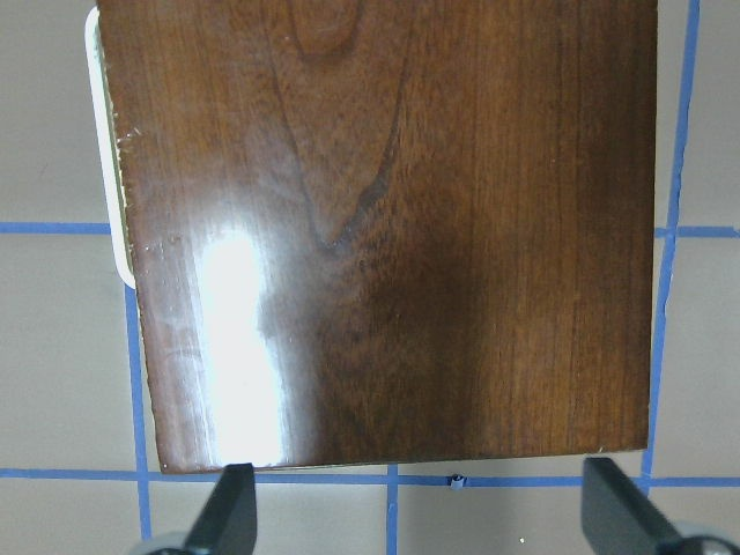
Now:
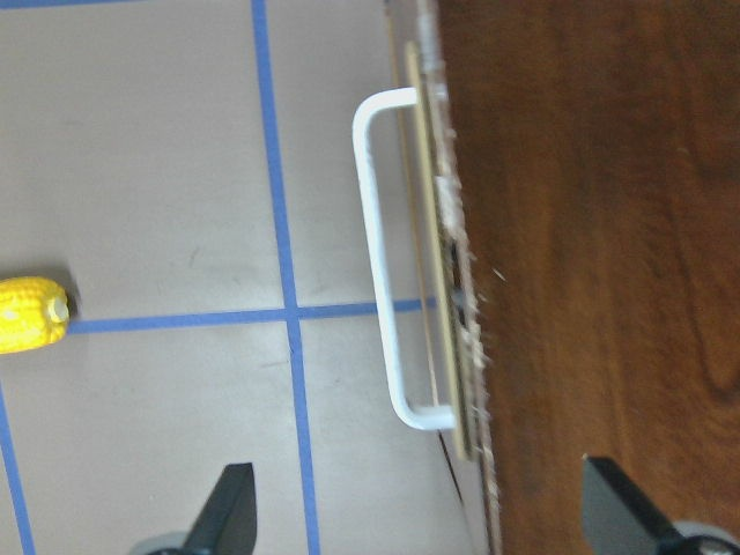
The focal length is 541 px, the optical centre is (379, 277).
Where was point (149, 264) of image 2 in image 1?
[5, 174]
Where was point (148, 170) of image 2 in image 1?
[7, 89]
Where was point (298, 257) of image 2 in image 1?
hidden
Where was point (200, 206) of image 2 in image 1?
[51, 125]
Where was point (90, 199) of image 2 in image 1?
out of view
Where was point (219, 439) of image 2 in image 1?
[60, 341]
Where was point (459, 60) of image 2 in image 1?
out of view
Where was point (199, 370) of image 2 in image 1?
[44, 275]
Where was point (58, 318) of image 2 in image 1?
out of view
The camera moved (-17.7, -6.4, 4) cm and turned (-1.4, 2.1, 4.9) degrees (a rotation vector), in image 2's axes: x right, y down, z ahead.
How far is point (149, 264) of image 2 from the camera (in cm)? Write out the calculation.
Same point in image 1: (5, 174)
Lens distortion: small
Without the rotation = (5, 174) rotated by (1.4, -2.1, -4.9) degrees = (-35, 192)
Disparity in x = -35 - 149 = -184 px
Pixels from centre = -35 - 379 = -414 px
Depth = (focal length × move right - pixels from centre × move ahead) / disparity = (541 × (-17.7) - (-414) × 4) / (-184) = (-9575.7 - (-1656)) / (-184) = -7919.7 / (-184) = 43.0 cm
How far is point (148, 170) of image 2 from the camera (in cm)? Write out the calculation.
Same point in image 1: (7, 89)
Lens distortion: small
Without the rotation = (7, 89) rotated by (1.4, -2.1, -4.9) degrees = (-42, 103)
Disparity in x = -42 - 148 = -190 px
Pixels from centre = -42 - 379 = -421 px
Depth = (focal length × move right - pixels from centre × move ahead) / disparity = (541 × (-17.7) - (-421) × 4) / (-190) = (-9575.7 - (-1684)) / (-190) = -7891.7 / (-190) = 41.5 cm
